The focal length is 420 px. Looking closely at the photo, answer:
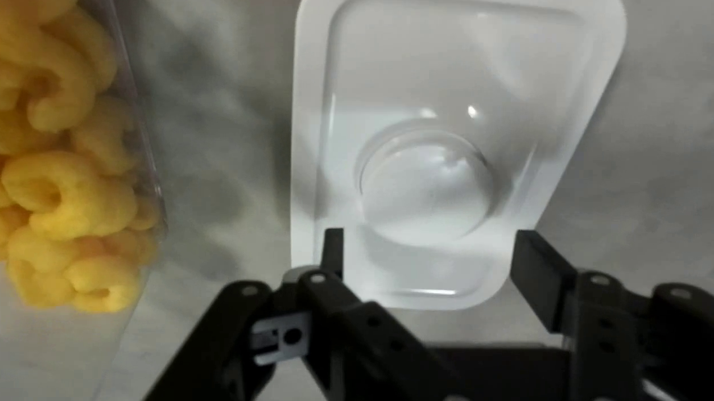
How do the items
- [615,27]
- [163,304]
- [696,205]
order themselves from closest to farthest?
[615,27] < [696,205] < [163,304]

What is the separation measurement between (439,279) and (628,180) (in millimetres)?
114

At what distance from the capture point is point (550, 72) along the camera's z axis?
17.0 cm

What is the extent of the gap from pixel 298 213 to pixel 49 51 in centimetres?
11.9

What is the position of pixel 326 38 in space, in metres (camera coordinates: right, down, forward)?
(-0.012, -0.061, 0.159)

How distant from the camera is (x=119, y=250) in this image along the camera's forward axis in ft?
0.624

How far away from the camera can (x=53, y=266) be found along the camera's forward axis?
169 millimetres

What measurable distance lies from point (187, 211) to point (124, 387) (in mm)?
238

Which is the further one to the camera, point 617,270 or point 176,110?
point 617,270

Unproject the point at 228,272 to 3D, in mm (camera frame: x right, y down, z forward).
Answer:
(-80, 45, 258)

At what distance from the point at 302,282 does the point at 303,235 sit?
4.21 inches

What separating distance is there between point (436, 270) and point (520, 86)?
4.74 inches

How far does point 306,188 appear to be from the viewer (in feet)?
0.674

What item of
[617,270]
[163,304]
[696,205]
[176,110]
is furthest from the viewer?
[163,304]

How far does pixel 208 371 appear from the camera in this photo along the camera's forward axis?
8.4cm

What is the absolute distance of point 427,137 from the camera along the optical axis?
0.190 metres

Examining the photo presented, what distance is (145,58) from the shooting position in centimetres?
16.6

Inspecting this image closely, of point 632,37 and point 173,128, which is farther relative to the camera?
point 173,128

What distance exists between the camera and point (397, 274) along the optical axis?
25.2 cm

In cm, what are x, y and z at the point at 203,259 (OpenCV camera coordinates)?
(-9.2, 3.6, 25.0)

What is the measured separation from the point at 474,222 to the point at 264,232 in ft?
0.373

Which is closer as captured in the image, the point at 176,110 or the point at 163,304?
the point at 176,110

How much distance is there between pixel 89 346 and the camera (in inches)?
12.50
